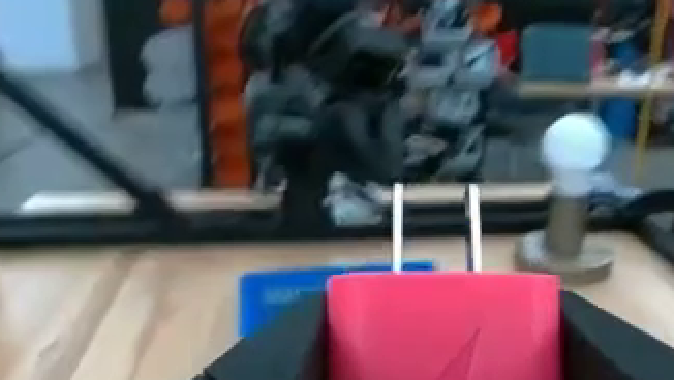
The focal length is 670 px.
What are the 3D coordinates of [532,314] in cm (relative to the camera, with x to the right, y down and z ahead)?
(2.6, 1.7, 8.9)

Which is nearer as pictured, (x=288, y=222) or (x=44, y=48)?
(x=288, y=222)

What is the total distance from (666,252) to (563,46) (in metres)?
1.63

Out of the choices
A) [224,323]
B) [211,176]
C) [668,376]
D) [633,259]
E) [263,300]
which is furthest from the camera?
[211,176]

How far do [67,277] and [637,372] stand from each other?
2.124 ft

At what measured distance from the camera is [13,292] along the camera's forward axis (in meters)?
0.62

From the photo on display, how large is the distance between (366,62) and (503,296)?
467 mm

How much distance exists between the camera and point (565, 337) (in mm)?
88

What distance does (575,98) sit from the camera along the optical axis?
85.45 inches

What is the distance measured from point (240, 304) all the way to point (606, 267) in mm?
356

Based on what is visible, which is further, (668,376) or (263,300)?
(263,300)

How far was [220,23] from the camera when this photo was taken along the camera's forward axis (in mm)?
2388

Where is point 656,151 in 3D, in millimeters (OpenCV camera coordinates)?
(1849, -220, 3784)

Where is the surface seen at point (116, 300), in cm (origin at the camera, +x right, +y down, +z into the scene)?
(-19.4, 9.8, 60.0)

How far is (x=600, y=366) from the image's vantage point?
78 mm

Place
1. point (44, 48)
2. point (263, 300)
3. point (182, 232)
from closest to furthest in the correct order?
point (263, 300), point (182, 232), point (44, 48)

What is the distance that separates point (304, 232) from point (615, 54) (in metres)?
2.23

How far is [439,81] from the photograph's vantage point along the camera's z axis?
2.24 metres

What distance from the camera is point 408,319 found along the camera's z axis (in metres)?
0.09

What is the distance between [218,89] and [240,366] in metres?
2.47

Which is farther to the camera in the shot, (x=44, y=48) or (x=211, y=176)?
(x=44, y=48)

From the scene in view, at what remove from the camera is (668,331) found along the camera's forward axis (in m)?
0.53

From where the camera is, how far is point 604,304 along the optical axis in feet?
1.90
